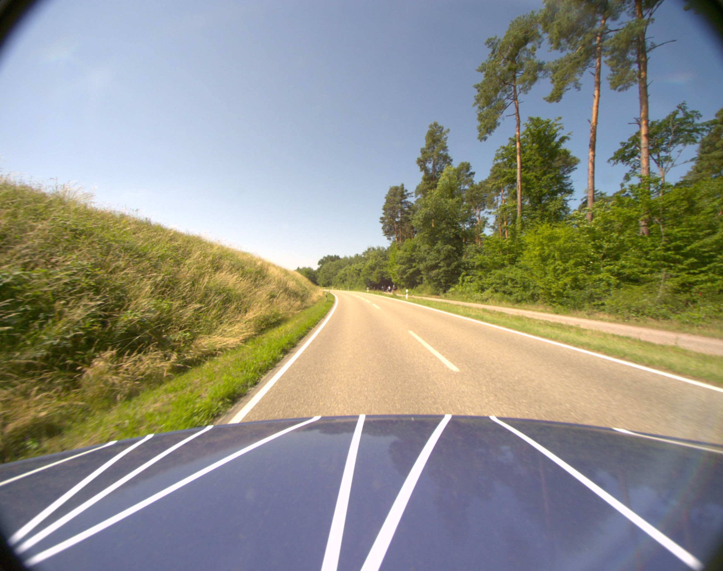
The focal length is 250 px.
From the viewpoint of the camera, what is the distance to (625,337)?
8.98 metres

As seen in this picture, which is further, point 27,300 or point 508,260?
point 508,260

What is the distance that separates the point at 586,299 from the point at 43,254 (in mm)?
21335

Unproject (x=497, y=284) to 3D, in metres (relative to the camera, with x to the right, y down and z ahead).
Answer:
(12.83, -0.33, 24.27)

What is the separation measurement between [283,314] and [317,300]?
11.7 meters

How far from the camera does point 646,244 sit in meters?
13.9

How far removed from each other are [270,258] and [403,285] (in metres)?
36.9

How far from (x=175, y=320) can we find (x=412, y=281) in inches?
1715

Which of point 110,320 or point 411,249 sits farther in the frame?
point 411,249

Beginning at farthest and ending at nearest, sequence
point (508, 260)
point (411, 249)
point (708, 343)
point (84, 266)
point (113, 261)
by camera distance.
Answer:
point (411, 249) > point (508, 260) > point (708, 343) > point (113, 261) > point (84, 266)

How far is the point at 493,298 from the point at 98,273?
2463cm

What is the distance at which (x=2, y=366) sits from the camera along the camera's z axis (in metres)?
3.70

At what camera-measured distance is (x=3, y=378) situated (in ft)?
11.6

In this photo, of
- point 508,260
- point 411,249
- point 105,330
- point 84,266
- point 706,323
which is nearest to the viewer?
point 105,330

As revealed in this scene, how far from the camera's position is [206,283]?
9496 millimetres

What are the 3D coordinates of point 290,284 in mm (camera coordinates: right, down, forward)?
(-6351, -346, 22212)

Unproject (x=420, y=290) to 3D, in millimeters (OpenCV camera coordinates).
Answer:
(9519, 355, 41991)

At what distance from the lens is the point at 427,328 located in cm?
944

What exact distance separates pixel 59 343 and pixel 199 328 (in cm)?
290

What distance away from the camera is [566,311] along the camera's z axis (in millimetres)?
15129

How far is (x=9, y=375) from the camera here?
360 cm

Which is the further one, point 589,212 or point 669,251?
point 589,212

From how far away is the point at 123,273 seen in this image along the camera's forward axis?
7.15 metres
